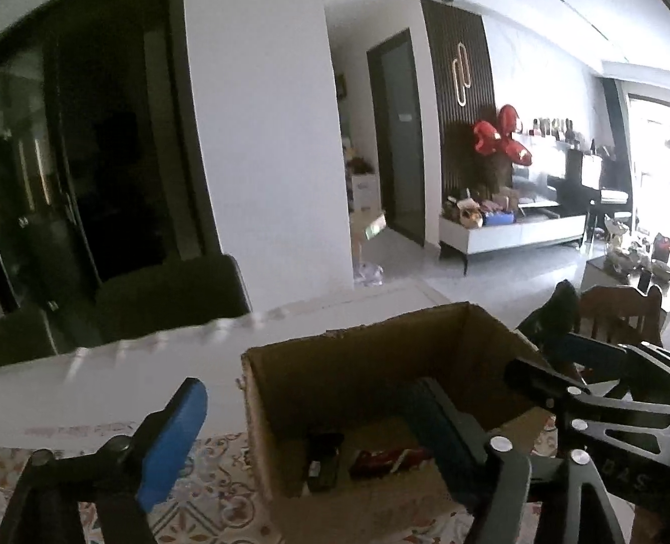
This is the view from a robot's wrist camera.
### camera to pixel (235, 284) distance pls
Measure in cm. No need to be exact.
63

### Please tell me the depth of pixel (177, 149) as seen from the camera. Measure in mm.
1144

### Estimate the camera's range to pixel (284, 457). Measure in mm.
283

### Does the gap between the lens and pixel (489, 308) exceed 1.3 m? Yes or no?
yes

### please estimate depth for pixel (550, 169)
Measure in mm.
2587

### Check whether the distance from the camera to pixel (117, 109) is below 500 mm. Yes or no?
no

